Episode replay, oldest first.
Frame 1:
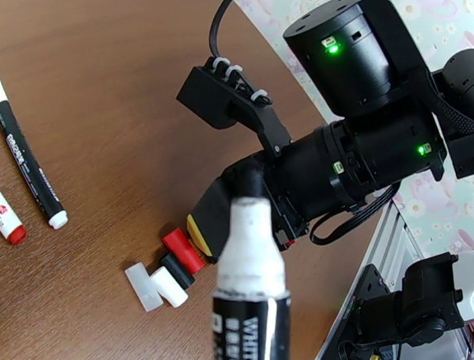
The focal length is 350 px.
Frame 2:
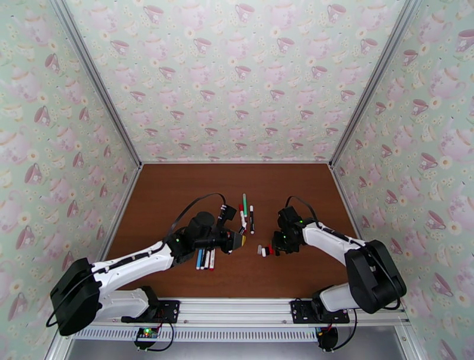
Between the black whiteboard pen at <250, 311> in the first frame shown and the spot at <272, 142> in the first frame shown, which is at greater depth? spot at <272, 142> in the first frame shown
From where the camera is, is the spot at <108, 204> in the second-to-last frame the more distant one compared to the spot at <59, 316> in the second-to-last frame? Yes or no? Yes
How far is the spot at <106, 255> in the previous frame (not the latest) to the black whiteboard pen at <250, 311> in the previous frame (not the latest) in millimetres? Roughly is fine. 218
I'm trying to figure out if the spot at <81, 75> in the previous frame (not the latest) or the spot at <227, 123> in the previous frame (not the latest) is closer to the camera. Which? spot at <227, 123> in the previous frame (not the latest)
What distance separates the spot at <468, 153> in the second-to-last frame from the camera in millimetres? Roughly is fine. 169
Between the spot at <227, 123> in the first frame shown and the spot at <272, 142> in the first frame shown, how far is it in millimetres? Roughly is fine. 40
